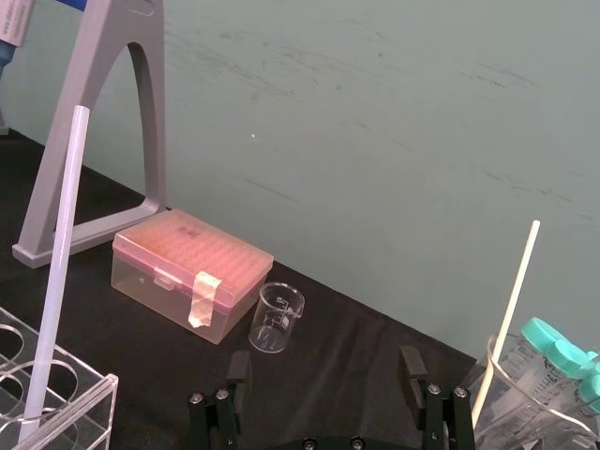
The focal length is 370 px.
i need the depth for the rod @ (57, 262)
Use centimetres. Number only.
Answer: 19
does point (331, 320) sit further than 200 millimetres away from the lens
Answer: Yes.
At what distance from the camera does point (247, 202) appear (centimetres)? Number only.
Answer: 75
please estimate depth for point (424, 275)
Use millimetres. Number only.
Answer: 683
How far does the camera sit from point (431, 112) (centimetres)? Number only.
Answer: 59
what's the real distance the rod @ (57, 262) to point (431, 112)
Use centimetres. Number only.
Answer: 56
